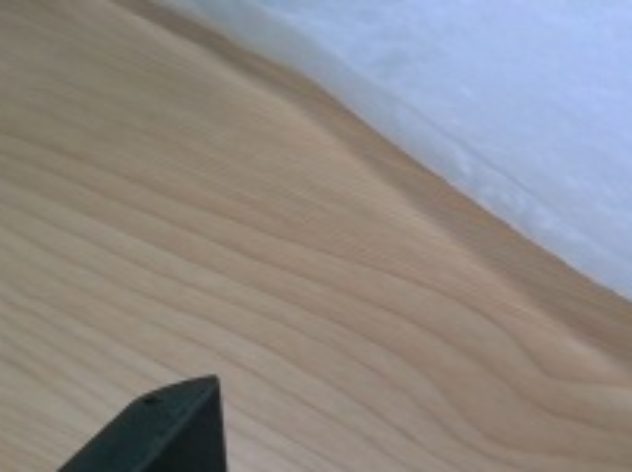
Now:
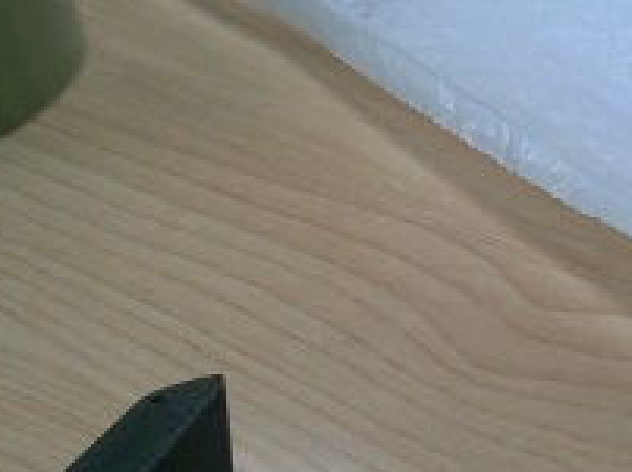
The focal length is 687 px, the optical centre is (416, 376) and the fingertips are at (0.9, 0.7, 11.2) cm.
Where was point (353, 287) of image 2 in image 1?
[366, 353]
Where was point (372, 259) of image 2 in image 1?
[386, 324]
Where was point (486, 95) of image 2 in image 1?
[502, 159]
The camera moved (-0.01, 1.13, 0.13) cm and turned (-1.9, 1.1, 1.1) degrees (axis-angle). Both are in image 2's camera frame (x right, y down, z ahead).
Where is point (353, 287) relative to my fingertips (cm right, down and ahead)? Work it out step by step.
Same point in image 1: (366, 353)
Lens distortion: small
Without the rotation = (366, 353) rotated by (1.9, -1.1, -1.1) degrees = (352, 331)
Shift in y = 331 - 287 = 44 px
Pixels from centre = 331 - 376 = -45 px
Depth = (focal length * move down - pixels from centre * move ahead) / shift = (687 * 1.13 - (-45) * 0.13) / 44 = (776.31 - (-5.85)) / 44 = 782.16 / 44 = 17.8 cm
Right of the camera = (x - centre x) * depth / focal length = (353 - 416) * 17.8 / 687 = -1.6 cm
Down from the camera = (y - centre y) * depth / focal length = (287 - 376) * 17.8 / 687 = -2.3 cm
From the fingertips = (right, down, depth) - fingertips = (-1.6, -2.3, 17.8) - (0.9, 0.7, 11.2) = (-2.5, -3.0, 6.6) cm
Would the fingertips close on that exact spot? no
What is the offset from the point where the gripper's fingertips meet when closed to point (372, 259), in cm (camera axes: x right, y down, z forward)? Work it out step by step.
Same point in image 1: (386, 324)
Lens distortion: small
Without the rotation = (386, 324) rotated by (1.9, -1.1, -1.1) degrees = (371, 302)
Shift in y = 302 - 259 = 43 px
Pixels from centre = 302 - 376 = -74 px
Depth = (focal length * move down - pixels from centre * move ahead) / shift = (687 * 1.13 - (-74) * 0.13) / 43 = (776.31 - (-9.62)) / 43 = 785.93 / 43 = 18.3 cm
Right of the camera = (x - centre x) * depth / focal length = (372 - 416) * 18.3 / 687 = -1.2 cm
Down from the camera = (y - centre y) * depth / focal length = (259 - 376) * 18.3 / 687 = -3.1 cm
From the fingertips = (right, down, depth) - fingertips = (-1.2, -3.1, 18.3) - (0.9, 0.7, 11.2) = (-2.1, -3.8, 7.1) cm
Would the fingertips close on that exact spot? no
